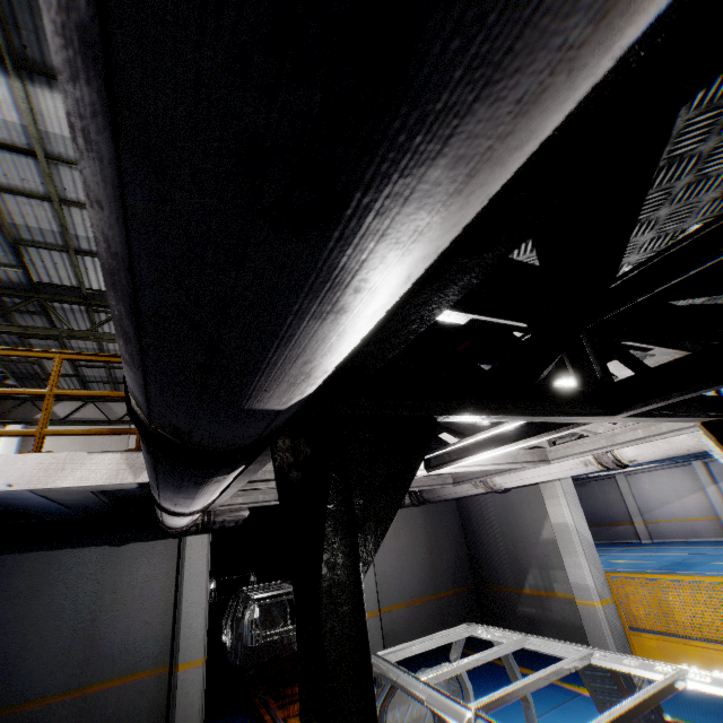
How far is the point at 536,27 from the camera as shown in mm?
208

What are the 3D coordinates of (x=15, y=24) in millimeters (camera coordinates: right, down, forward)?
(-4321, -4209, 4512)

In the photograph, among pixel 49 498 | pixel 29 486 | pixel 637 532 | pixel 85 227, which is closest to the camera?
pixel 29 486

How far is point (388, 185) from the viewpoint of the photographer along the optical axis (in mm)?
285

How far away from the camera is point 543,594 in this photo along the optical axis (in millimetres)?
8234

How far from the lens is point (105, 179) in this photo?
13.7 inches

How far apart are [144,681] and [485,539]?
8086 millimetres

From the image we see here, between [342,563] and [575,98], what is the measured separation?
1.31 m

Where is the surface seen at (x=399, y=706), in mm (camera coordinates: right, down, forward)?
(442, 4028, 4219)

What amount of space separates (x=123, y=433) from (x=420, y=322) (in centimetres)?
502

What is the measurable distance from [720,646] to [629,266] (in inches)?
292

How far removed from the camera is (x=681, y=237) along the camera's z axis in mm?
2002

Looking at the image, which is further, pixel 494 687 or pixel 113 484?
pixel 494 687

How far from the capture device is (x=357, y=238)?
33 centimetres

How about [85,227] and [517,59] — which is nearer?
[517,59]

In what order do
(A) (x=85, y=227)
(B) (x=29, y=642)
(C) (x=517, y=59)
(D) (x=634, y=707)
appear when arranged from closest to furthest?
(C) (x=517, y=59), (D) (x=634, y=707), (B) (x=29, y=642), (A) (x=85, y=227)

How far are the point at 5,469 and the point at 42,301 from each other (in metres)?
6.85

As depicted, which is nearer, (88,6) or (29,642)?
(88,6)

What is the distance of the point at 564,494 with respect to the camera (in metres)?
7.73

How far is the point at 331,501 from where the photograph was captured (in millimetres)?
1290

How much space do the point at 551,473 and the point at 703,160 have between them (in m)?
4.34

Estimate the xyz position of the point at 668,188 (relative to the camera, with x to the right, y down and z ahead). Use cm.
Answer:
(140, -79, 165)

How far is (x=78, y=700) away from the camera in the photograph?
6.09 metres
